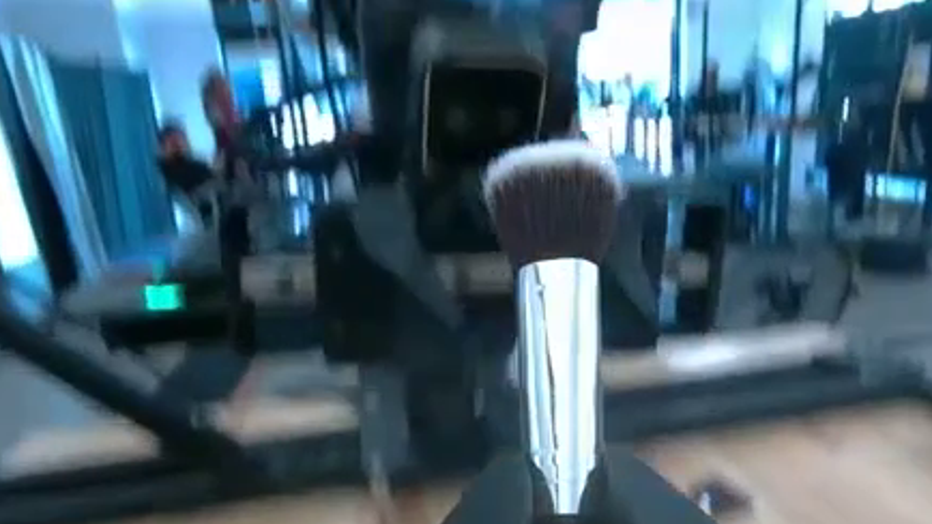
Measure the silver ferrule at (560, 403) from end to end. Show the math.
Actual span ≈ 3.8 cm
Opposite edges: (556, 261), (564, 514)
Apparent span = sqrt((564 - 556)^2 + (514 - 261)^2) = 253 px
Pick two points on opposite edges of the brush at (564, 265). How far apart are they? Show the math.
Actual span ≈ 5.1 cm
Opposite edges: (545, 142), (596, 464)
Apparent span = sqrt((596 - 545)^2 + (464 - 142)^2) = 326 px
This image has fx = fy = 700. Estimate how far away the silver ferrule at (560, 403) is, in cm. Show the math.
Distance = focal length * actual span / apparent span = 700 * 3.8 / 253 = 10.5 cm
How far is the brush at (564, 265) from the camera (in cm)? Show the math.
Distance = focal length * actual span / apparent span = 700 * 5.1 / 326 = 11.0 cm
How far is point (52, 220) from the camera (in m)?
4.25
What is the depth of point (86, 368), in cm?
43.0
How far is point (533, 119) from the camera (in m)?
0.26
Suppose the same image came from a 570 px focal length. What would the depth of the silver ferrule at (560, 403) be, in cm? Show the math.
Distance = focal length * actual span / apparent span = 570 * 3.8 / 253 = 8.6 cm
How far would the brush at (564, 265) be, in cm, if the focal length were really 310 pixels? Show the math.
Distance = focal length * actual span / apparent span = 310 * 5.1 / 326 = 4.8 cm
